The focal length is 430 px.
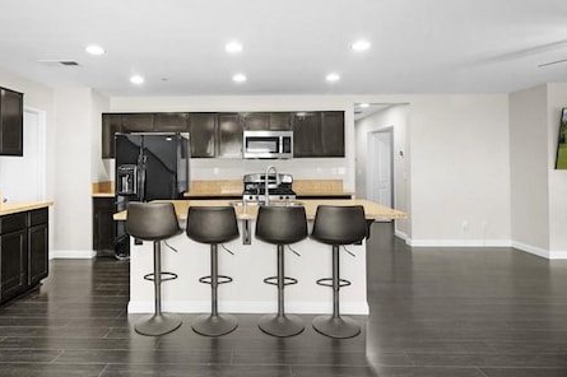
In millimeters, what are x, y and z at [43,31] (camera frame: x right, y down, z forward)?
(-1920, -1259, 3251)

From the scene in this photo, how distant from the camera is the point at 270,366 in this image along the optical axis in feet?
9.42

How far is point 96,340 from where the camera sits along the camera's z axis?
125 inches

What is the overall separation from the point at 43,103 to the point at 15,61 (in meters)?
1.39

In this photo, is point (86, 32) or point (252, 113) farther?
point (252, 113)

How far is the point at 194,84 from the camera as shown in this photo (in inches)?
222

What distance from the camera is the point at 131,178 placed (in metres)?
5.59

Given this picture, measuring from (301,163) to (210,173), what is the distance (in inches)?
56.9

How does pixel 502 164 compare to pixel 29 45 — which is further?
pixel 502 164

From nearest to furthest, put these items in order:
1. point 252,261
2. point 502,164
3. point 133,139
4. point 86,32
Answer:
point 86,32 < point 252,261 < point 133,139 < point 502,164

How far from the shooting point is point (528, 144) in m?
6.45

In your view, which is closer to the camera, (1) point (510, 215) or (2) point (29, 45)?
(2) point (29, 45)

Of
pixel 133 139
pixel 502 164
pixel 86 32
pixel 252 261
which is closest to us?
pixel 86 32

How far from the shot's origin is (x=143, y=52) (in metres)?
4.01

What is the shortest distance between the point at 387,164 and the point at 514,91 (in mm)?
3166

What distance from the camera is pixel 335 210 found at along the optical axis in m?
3.38

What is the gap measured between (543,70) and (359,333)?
393cm

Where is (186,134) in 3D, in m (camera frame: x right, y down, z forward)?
(-1.47, -0.82, 6.37)

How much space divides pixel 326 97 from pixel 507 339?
431 centimetres

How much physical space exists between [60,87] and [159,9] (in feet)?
11.9

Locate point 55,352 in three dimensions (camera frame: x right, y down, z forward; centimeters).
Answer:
(-159, 113, 297)

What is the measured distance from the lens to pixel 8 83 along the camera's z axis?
4.66 meters

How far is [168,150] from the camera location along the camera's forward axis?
5761 millimetres
